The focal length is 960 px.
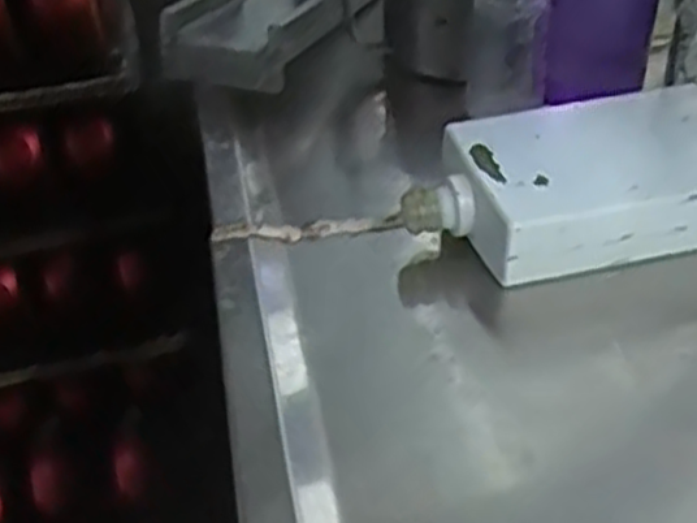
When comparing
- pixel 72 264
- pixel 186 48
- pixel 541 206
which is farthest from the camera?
pixel 72 264

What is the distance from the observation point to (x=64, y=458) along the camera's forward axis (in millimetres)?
1073

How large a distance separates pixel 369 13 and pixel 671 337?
394 millimetres

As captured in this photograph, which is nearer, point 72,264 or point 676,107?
point 676,107

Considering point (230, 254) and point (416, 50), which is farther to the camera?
point (416, 50)

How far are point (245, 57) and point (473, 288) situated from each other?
27.0 cm

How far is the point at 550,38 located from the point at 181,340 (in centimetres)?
61.8

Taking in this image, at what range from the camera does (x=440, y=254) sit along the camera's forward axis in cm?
56.0

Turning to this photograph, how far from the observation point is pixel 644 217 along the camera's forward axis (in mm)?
540

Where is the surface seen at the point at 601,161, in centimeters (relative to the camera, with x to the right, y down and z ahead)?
(14.4, -5.6, 54.7)

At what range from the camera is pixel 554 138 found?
1.874 ft

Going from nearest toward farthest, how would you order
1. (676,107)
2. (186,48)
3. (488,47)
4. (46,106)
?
(676,107) → (488,47) → (186,48) → (46,106)

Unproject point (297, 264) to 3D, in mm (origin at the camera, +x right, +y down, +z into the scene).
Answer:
(-31, 2, 575)

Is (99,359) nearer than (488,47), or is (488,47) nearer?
(488,47)

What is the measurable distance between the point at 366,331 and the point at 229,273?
3.43 inches

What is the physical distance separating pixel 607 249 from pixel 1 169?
0.670m

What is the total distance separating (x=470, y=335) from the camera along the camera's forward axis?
22.73 inches

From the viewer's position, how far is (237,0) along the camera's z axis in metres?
0.813

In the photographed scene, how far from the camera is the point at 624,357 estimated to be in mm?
607

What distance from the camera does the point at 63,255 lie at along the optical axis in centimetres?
107.7

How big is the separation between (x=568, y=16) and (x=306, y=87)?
20.5 centimetres

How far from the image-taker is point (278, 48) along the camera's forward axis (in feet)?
2.371

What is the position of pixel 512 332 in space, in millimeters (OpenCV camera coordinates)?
(99, 42, 579)
